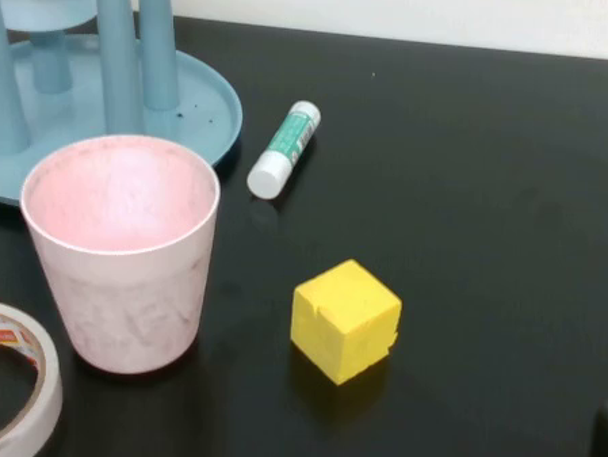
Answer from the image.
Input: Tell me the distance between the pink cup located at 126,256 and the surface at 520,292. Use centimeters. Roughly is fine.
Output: 21cm
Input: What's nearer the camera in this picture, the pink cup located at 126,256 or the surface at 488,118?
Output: The pink cup located at 126,256
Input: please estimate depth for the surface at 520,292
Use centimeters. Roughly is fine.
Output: 41cm
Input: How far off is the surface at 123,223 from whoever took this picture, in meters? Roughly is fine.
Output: 0.36m
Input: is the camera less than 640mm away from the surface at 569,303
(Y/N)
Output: Y
